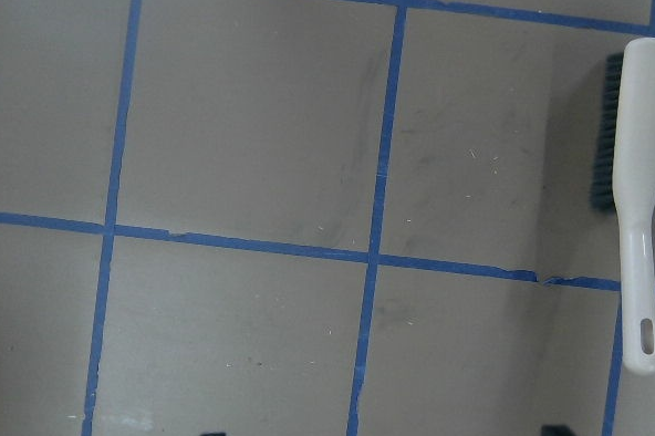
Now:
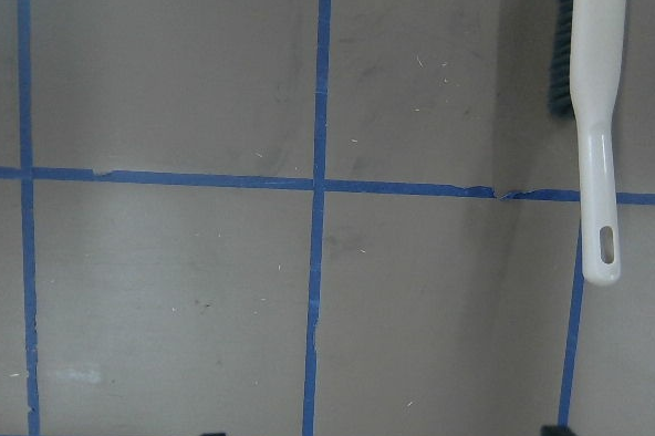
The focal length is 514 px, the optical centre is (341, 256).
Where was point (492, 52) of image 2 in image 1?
[540, 150]
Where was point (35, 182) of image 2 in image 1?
[116, 238]
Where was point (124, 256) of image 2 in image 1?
[188, 311]
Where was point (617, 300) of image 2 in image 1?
[654, 389]
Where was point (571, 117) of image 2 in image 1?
[612, 213]
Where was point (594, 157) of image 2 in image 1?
[635, 253]
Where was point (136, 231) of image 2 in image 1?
[201, 289]
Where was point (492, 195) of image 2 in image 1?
[535, 279]
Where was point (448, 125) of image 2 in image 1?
[496, 212]
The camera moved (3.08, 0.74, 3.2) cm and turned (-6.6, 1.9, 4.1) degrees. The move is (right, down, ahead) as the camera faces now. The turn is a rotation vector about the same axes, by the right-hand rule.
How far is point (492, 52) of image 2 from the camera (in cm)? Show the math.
In image 1: (540, 150)
Lens distortion: small
With the camera's turn undone = (540, 150) rotated by (6.6, -1.9, -4.1) degrees = (516, 74)
Disparity in x = 516 − 492 = 24 px
Pixels from centre = 516 − 341 = 175 px
Depth = (focal length × move right − pixels from centre × move ahead) ÷ disparity = (514 × 3.08 − 175 × 3.2) ÷ 24 = (1583.12 − 560) ÷ 24 = 1023.12 ÷ 24 = 42.6 cm
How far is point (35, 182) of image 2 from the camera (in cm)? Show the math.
In image 1: (116, 238)
Lens distortion: small
With the camera's turn undone = (116, 238) rotated by (6.6, -1.9, -4.1) degrees = (90, 195)
Disparity in x = 90 − 35 = 55 px
Pixels from centre = 90 − 341 = -251 px
Depth = (focal length × move right − pixels from centre × move ahead) ÷ disparity = (514 × 3.08 − (-251) × 3.2) ÷ 55 = (1583.12 − (-803.2)) ÷ 55 = 2386.32 ÷ 55 = 43.4 cm
